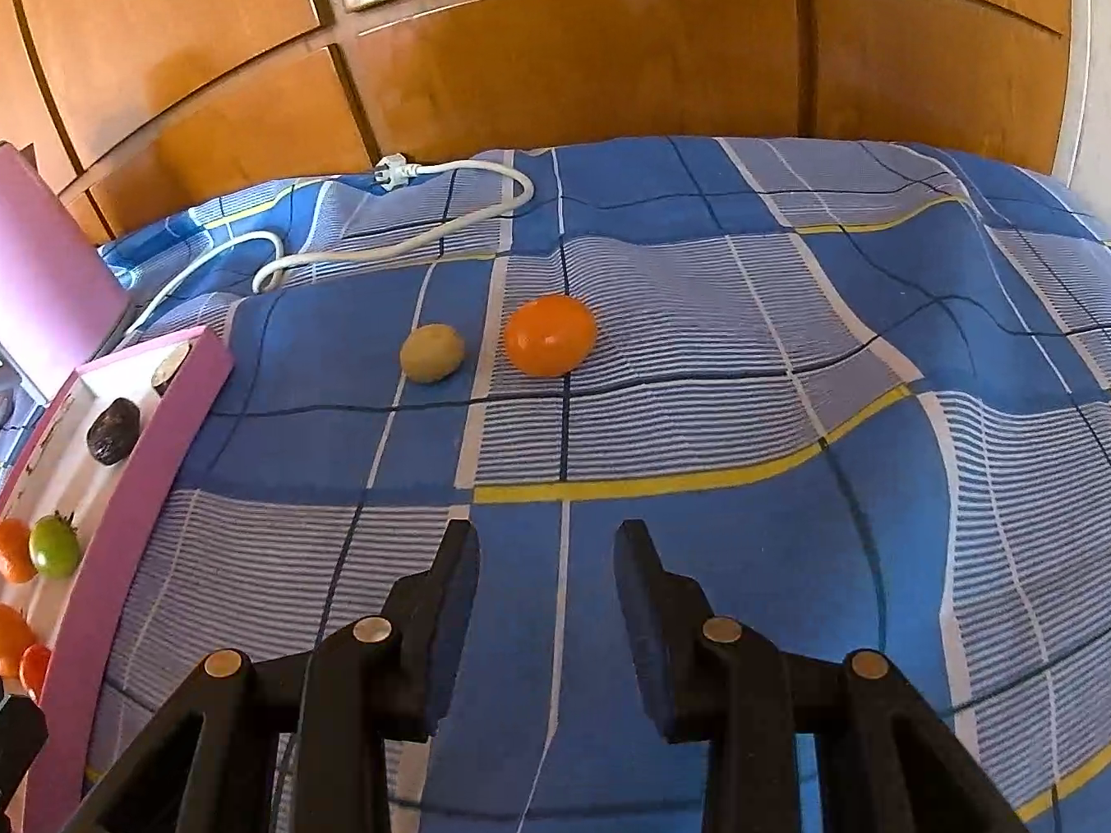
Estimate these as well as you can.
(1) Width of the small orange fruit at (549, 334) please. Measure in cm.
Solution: 3.9 centimeters.
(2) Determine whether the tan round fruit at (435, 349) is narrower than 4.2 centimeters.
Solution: Yes.
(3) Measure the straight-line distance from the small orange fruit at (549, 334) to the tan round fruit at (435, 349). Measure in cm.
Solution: 5.3 centimeters.
